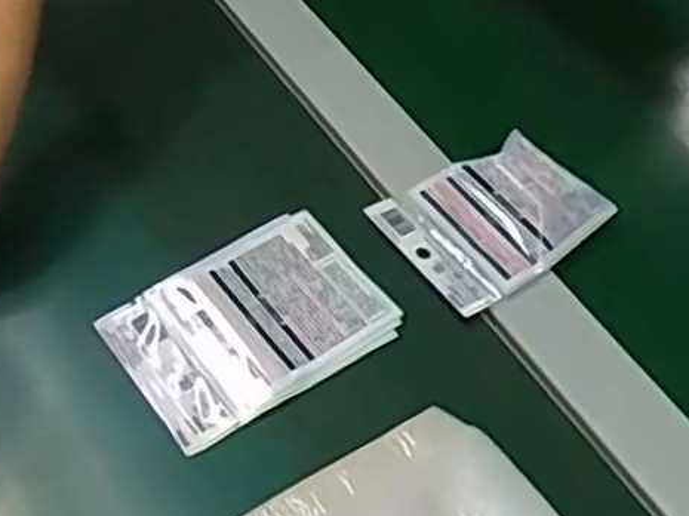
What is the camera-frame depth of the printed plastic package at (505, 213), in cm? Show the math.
Edge pixels: (364, 211), (618, 209)
Real size across the line of sight ≈ 15.9 cm
Size in the image = √((618 - 364)² + (211 - 209)²) = 254 px
Focal length ≈ 970 px
Depth = focal length · real size / size in the image = 970 · 15.9 / 254 = 60.7 cm
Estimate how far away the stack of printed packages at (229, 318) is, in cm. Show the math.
Edge pixels: (139, 391), (356, 264)
Real size across the line of sight ≈ 14.8 cm
Size in the image = √((356 - 139)² + (391 - 264)²) = 251 px
Depth = focal length · real size / size in the image = 970 · 14.8 / 251 = 57.2 cm
